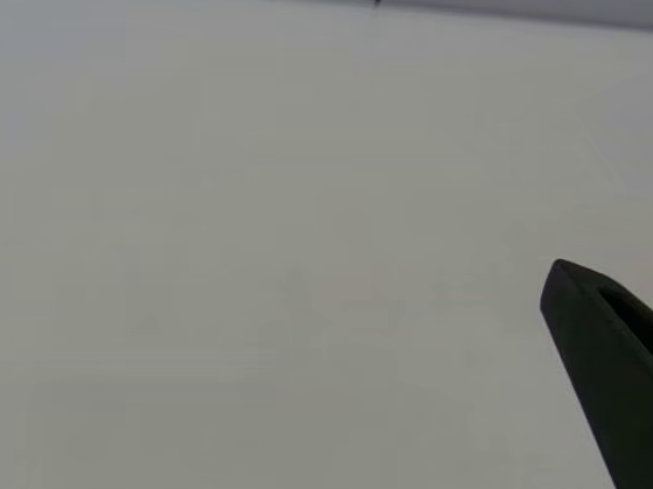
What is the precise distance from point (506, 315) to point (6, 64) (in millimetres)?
327

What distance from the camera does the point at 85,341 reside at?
0.859ft

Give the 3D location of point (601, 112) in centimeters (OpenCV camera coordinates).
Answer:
(16.6, -8.0, 50.6)

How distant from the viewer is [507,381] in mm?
283

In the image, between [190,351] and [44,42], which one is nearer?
[190,351]

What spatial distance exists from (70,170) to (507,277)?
0.681ft

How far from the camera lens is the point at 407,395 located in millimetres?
268

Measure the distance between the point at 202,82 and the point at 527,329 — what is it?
0.838 feet

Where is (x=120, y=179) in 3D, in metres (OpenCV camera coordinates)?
(-0.100, -0.032, 0.358)

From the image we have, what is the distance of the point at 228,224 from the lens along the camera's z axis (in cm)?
33.9

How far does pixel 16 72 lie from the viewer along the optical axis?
43.8cm

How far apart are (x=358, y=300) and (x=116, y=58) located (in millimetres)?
261

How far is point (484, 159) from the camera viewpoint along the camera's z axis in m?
0.428

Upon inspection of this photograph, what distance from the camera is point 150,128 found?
1.323ft

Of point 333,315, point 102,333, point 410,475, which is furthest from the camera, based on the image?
point 333,315

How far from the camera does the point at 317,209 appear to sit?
0.362 meters

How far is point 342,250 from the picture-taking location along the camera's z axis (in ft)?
1.105

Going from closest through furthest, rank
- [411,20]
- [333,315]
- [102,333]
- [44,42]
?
[102,333] < [333,315] < [44,42] < [411,20]

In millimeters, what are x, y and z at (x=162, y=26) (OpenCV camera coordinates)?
(-115, -152, 530)

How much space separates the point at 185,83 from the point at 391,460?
0.959 feet

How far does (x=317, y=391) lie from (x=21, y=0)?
0.419 meters

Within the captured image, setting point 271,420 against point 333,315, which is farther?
point 333,315

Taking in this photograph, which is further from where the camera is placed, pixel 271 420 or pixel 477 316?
pixel 477 316
